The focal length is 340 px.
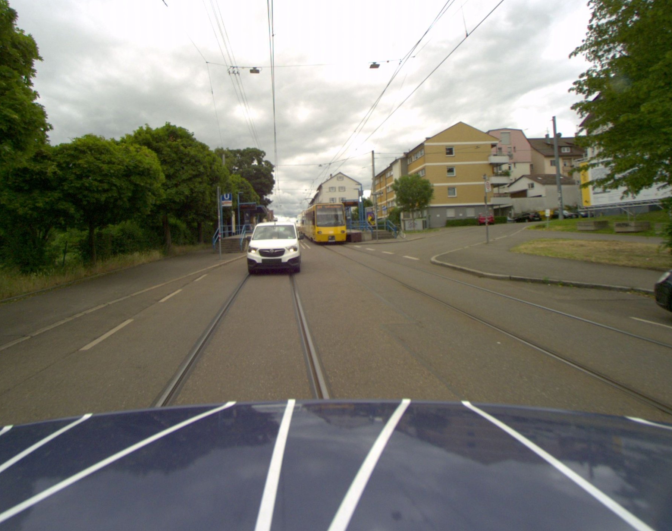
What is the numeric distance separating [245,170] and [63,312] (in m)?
51.7

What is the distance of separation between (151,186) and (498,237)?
2415 cm

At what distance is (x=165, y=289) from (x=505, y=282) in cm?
938

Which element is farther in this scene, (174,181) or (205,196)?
(205,196)

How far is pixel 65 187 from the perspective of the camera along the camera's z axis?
8157 mm

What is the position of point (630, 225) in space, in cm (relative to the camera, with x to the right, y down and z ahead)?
(1769, -264, 2317)

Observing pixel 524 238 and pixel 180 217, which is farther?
pixel 524 238

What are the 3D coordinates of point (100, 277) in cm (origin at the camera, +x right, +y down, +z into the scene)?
(-826, 43, 1101)

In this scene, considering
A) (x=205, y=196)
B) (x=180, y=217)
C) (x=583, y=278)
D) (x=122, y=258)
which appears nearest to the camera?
(x=583, y=278)

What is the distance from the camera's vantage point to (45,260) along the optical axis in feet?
29.6

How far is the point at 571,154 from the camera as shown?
227 feet

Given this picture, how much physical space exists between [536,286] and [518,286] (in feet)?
1.25

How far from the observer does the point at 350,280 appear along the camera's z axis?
10907 mm

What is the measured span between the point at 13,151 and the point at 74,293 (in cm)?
527

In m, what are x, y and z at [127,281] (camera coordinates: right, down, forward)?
(-7.08, 0.54, 10.72)

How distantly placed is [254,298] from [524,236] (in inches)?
930

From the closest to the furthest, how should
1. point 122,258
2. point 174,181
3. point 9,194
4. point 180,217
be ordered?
point 9,194, point 122,258, point 174,181, point 180,217

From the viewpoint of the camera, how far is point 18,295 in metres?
7.75

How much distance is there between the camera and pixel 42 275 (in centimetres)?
888

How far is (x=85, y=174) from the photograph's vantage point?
27.5 ft

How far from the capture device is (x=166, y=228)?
62.0ft

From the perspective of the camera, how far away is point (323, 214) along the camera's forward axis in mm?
27379

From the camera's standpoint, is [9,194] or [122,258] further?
[122,258]
